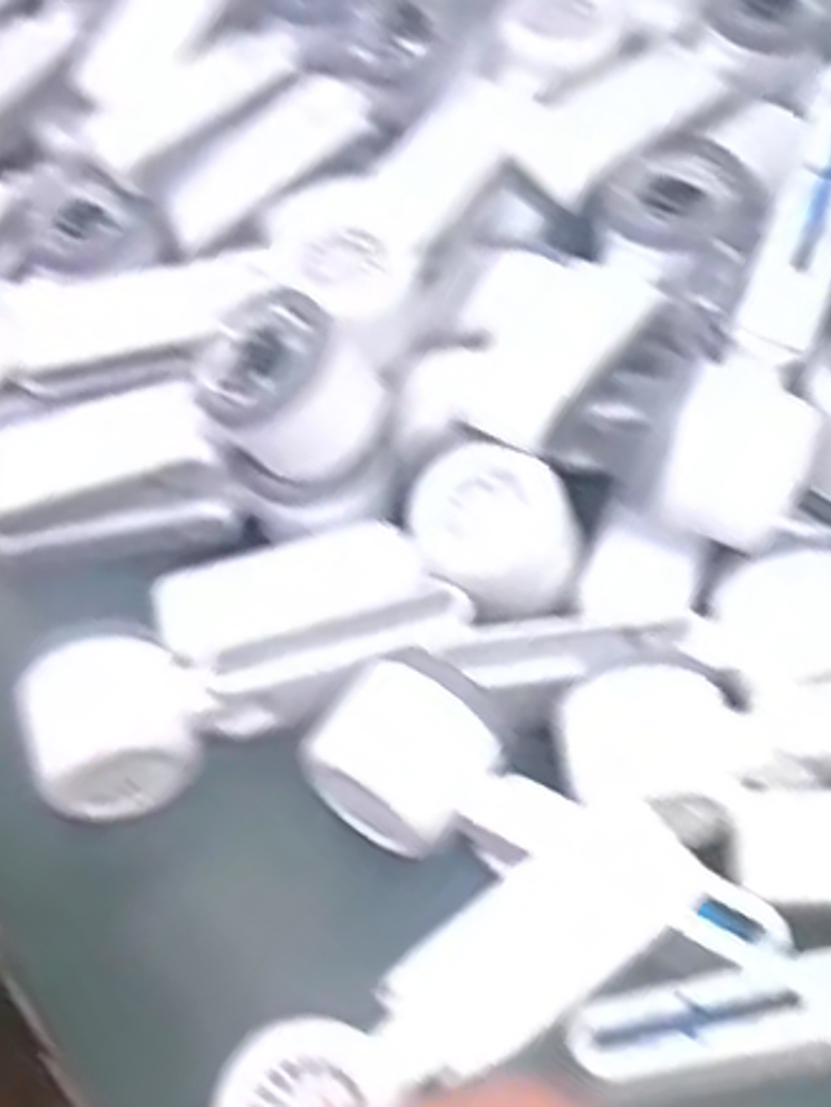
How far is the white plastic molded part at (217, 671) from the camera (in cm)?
53.8
